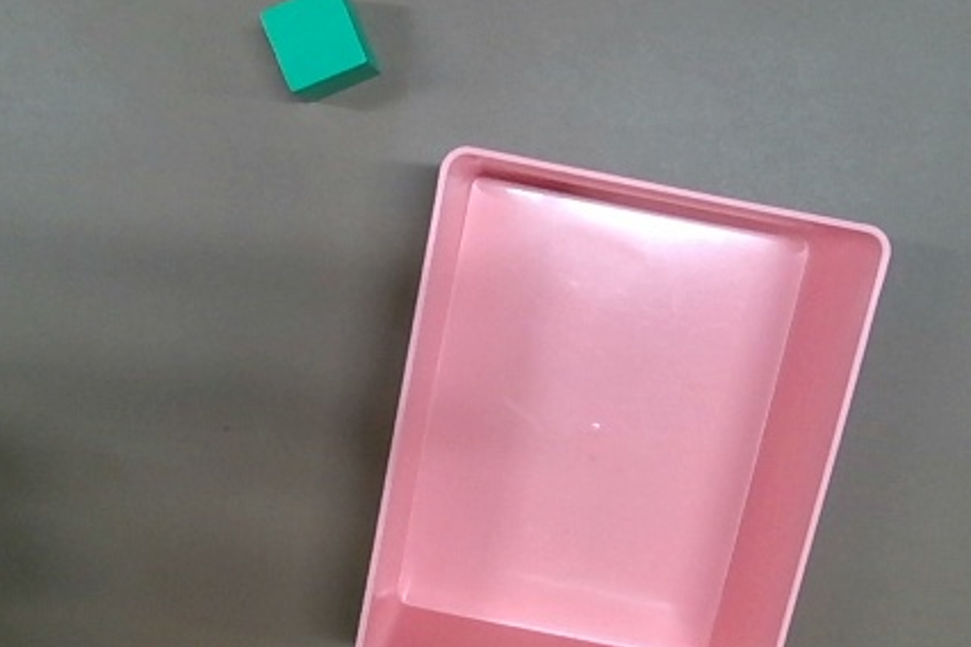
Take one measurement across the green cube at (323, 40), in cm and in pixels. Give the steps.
Real span ~ 5.3 cm
Endpoints: (276, 61), (360, 25)
Apparent span = sqrt((360 - 276)**2 + (61 - 25)**2) = 91 px
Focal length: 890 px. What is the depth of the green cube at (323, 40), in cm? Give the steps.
Distance from the camera = focal length * real span / apparent span = 890 * 5.3 / 91 = 51.8 cm
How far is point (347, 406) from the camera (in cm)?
59.1
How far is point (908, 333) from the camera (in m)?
0.56
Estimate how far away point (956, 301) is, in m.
0.56
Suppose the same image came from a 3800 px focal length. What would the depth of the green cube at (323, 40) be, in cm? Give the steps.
Distance from the camera = focal length * real span / apparent span = 3800 * 5.3 / 91 = 221.3 cm
